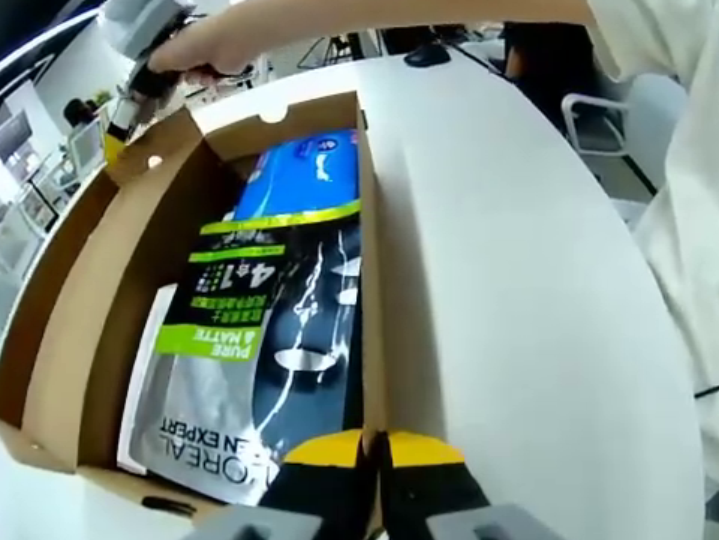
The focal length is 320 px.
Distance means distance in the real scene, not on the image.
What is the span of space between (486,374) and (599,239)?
0.519 feet

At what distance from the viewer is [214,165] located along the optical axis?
265 mm

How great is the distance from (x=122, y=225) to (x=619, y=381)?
1.267ft

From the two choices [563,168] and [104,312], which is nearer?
[104,312]

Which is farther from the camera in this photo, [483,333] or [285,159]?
[285,159]

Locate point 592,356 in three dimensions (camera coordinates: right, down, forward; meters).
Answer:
(0.151, 0.053, 0.158)

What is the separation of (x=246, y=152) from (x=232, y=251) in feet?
0.440

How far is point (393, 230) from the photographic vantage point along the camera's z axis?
9.99 inches

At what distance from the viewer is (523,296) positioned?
19.5 centimetres

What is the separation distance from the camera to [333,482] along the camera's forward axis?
7.1cm

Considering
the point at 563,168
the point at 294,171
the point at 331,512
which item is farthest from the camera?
the point at 563,168

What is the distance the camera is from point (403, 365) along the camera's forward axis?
7.29 inches

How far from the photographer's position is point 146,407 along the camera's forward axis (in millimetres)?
128

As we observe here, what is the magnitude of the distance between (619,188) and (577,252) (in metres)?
1.353

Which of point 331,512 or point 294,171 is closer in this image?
point 331,512

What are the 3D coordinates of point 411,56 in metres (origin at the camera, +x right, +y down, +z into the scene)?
(0.093, -0.405, 0.491)

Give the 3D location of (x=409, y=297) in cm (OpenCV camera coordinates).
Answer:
(3.4, 1.9, 21.4)

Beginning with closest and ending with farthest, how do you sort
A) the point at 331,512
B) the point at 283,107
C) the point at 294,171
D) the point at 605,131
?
1. the point at 331,512
2. the point at 294,171
3. the point at 283,107
4. the point at 605,131

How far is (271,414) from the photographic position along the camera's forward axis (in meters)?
0.117

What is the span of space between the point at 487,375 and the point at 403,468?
11.2 cm

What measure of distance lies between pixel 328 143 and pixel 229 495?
0.244m

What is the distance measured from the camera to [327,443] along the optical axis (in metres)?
0.091

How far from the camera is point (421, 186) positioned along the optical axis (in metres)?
0.280
